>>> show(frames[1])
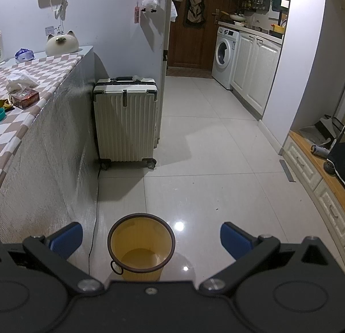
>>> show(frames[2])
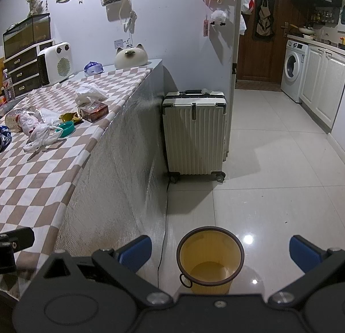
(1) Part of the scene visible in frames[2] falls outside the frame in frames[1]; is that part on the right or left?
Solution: left
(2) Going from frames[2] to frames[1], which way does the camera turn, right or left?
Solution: right
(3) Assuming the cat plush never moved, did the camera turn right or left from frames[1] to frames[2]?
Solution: left
